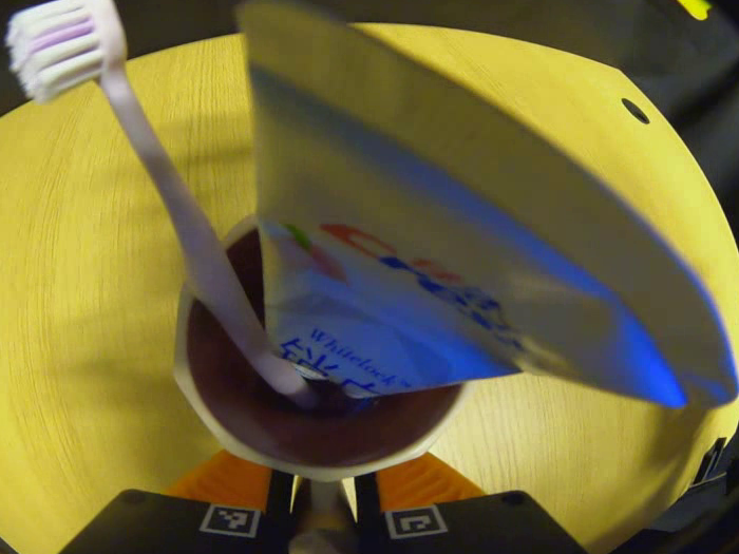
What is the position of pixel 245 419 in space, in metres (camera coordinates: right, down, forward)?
(-0.029, 0.040, 0.072)

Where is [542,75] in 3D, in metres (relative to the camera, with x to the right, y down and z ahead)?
(0.198, -0.245, 0.270)

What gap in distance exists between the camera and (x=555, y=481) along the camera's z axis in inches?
6.56

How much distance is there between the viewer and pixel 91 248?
0.497 ft

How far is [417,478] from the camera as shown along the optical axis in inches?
3.03

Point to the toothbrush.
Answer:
(184,213)

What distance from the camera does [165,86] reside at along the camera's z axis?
7.47 inches

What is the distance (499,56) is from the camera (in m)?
0.26

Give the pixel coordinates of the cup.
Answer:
[320,413]

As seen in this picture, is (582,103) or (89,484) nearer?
(89,484)

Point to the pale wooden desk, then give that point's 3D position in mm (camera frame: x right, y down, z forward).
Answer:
(56, 308), at (-186, 23, 137)

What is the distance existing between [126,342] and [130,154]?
14.1cm

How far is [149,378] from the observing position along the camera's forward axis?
14.3 centimetres

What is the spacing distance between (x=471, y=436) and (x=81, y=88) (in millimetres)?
440

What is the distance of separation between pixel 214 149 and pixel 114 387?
0.17m

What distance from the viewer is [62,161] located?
15.9 cm

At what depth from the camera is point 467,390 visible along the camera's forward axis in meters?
0.08

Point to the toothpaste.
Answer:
[457, 235]

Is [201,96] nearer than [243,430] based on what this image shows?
No

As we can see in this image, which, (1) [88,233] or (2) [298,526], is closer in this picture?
(2) [298,526]

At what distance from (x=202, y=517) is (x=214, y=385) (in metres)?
0.04
